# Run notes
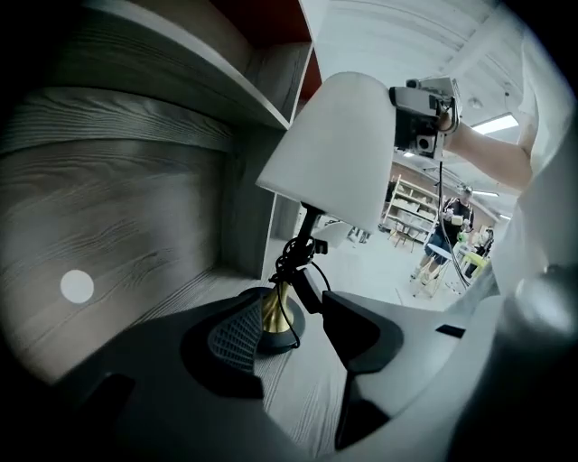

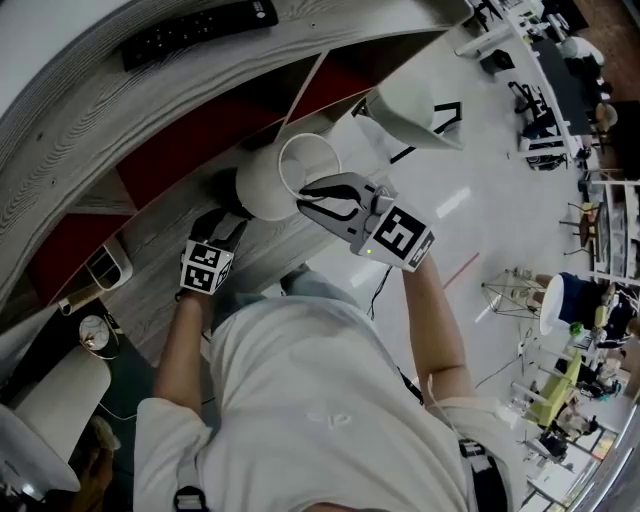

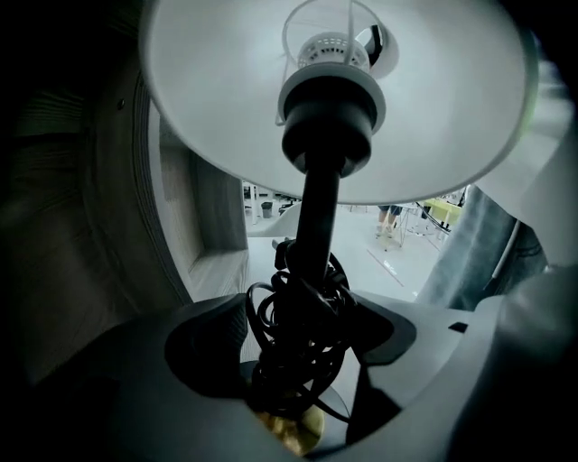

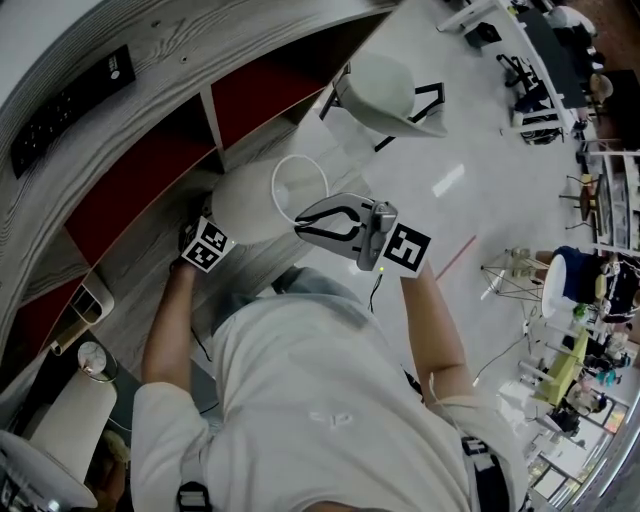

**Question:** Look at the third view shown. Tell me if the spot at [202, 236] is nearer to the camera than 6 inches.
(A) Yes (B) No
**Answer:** (B) No

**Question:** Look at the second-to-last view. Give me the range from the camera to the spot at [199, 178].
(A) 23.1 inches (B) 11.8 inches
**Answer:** (B) 11.8 inches

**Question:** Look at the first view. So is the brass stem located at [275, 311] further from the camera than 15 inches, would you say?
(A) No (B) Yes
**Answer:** (A) No

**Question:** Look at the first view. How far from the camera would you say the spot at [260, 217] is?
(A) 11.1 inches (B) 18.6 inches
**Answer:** (A) 11.1 inches

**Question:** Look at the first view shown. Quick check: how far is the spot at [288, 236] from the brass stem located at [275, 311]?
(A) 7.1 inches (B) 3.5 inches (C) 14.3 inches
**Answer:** (C) 14.3 inches

